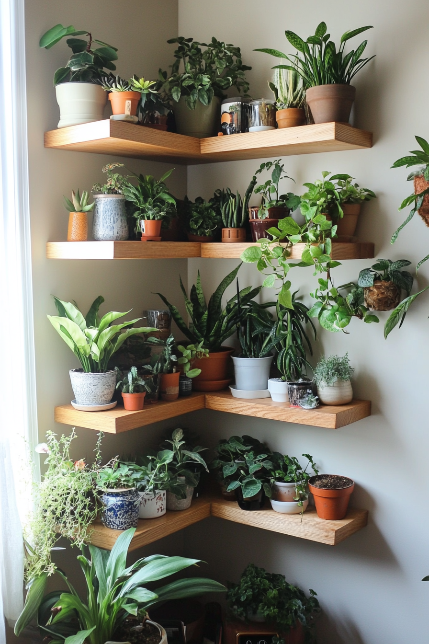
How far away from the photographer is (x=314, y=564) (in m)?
2.54

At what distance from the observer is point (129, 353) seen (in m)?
2.35

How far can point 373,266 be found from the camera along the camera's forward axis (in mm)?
2184

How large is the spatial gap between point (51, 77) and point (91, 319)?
855 mm

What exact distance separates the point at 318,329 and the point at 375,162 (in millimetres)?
668

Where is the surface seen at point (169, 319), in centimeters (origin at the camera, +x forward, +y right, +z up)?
(250, -18, 1)

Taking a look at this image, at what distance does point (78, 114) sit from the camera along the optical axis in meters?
2.09

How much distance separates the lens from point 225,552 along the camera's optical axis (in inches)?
110

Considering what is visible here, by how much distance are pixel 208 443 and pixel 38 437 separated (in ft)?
3.01

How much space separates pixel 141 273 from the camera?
2.63m

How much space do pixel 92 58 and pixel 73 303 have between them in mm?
845

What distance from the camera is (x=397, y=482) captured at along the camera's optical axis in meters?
2.31

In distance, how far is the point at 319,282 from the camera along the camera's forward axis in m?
2.20

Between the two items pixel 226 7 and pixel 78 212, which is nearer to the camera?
pixel 78 212

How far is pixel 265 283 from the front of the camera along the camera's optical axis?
2.16 metres

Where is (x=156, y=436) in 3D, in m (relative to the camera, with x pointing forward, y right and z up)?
(2.74, -0.26, -0.50)

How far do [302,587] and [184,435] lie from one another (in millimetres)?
790

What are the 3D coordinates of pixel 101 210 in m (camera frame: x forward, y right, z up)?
(2.17, -0.39, 0.39)

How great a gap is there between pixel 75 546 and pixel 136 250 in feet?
3.64
